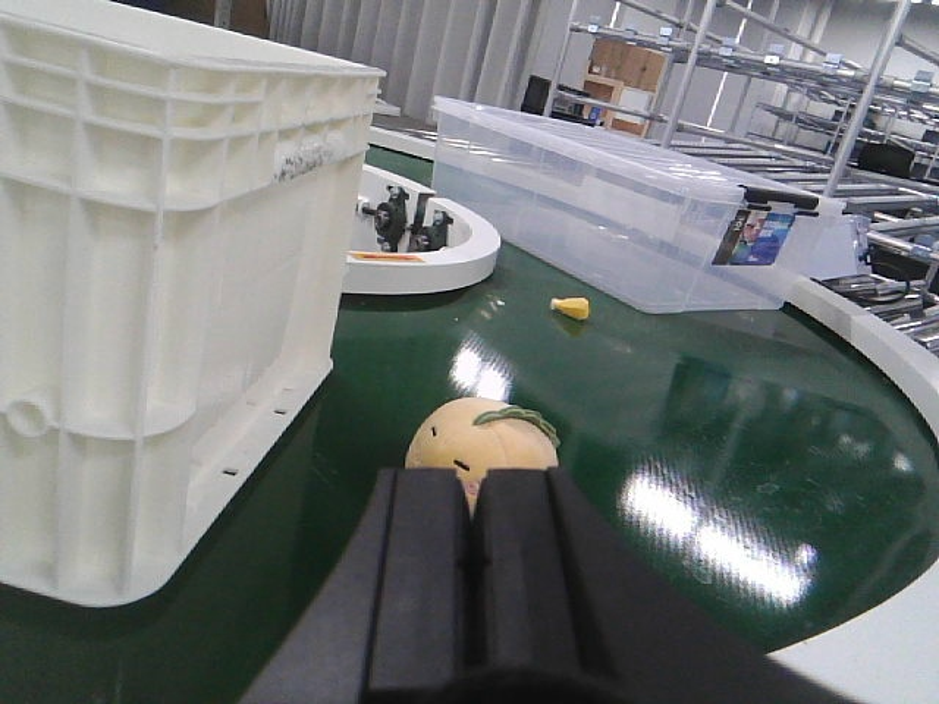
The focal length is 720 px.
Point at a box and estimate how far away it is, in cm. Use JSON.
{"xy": [647, 220], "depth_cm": 90.6}
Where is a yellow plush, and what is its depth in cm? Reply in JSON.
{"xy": [474, 436], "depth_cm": 36.4}
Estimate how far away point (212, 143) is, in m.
0.26
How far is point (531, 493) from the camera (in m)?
0.10
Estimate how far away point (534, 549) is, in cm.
9.2
